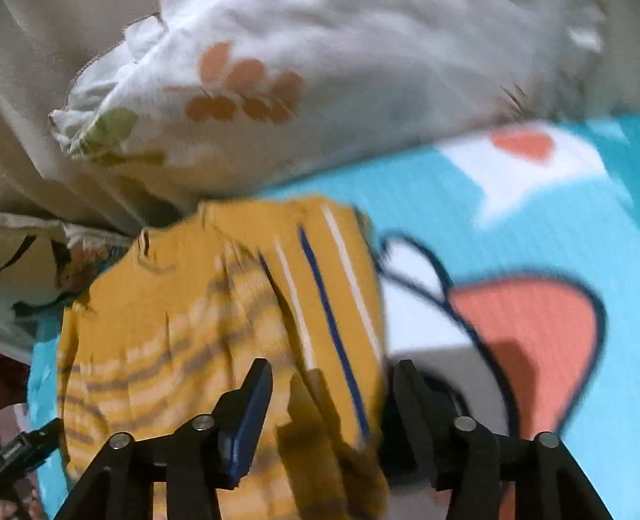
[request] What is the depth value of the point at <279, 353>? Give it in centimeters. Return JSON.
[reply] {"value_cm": 16.1}
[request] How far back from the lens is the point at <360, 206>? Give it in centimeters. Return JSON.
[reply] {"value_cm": 22.8}
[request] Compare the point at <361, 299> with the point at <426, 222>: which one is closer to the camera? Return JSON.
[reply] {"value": "point at <361, 299>"}
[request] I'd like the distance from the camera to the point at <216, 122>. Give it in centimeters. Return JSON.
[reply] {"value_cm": 18.5}
